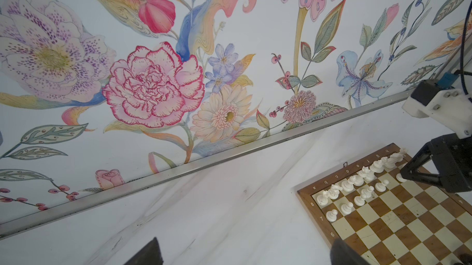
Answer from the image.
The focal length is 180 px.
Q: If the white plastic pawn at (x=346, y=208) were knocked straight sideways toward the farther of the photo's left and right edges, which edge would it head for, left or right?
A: left
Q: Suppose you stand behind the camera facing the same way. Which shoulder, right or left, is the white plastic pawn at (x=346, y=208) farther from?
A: left
